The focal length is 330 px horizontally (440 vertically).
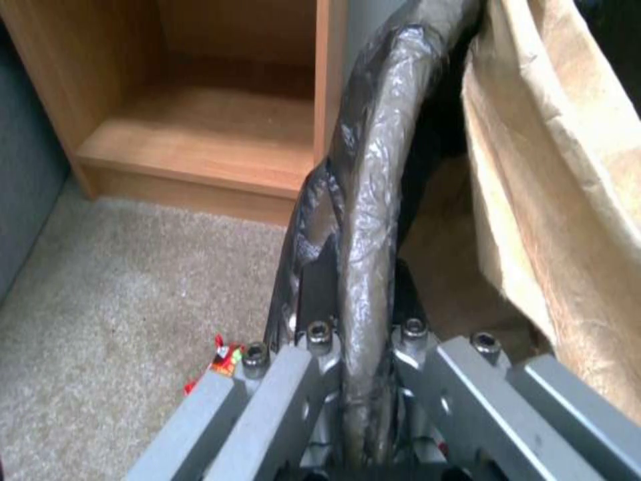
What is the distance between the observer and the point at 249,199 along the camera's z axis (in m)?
0.497

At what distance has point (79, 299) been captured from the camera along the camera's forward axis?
0.434 metres

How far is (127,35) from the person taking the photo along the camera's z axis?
53.7cm

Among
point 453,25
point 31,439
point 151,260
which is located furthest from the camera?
point 151,260

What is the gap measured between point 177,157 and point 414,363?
466 millimetres

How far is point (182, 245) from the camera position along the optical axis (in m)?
0.497

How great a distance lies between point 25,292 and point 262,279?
1.016 feet

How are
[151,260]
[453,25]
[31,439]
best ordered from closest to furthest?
[453,25] → [31,439] → [151,260]

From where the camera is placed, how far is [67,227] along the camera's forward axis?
483 millimetres

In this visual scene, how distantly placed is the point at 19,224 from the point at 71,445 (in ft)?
0.785

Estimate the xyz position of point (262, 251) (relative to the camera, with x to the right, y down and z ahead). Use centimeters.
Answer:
(-8.6, 1.1, 49.8)

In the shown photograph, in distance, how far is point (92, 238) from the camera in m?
0.481

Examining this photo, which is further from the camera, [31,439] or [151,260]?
[151,260]

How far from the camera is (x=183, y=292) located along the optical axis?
455mm

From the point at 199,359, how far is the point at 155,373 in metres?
0.051

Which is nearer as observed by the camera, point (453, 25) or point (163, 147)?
point (453, 25)

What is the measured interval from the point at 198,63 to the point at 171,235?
0.918 feet

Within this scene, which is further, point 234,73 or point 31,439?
point 234,73

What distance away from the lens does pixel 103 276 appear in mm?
454

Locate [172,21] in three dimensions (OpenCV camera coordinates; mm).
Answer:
(-280, -316, 620)

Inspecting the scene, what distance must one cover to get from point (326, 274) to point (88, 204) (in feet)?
1.749

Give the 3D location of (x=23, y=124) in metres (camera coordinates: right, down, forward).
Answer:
(-0.389, -0.115, 0.426)

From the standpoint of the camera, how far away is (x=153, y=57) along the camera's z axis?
0.608 m
